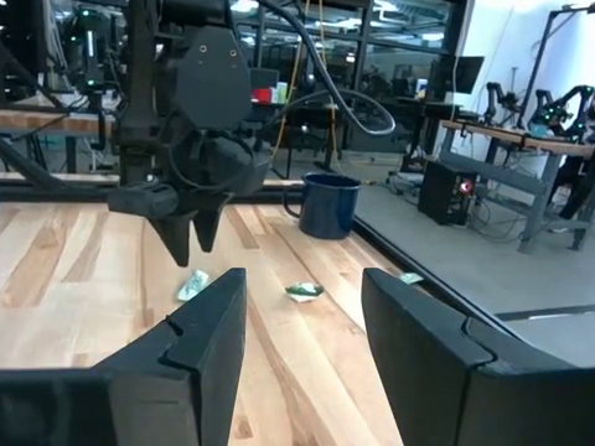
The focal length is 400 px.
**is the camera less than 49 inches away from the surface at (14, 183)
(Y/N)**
Y

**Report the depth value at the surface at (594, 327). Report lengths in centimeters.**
212.8 centimeters

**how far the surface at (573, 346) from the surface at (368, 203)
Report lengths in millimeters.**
2021 millimeters

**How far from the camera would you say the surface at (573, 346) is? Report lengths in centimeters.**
194.0 centimeters

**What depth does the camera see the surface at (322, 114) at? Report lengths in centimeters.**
453.0 centimeters

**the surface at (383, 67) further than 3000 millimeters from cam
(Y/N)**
Y

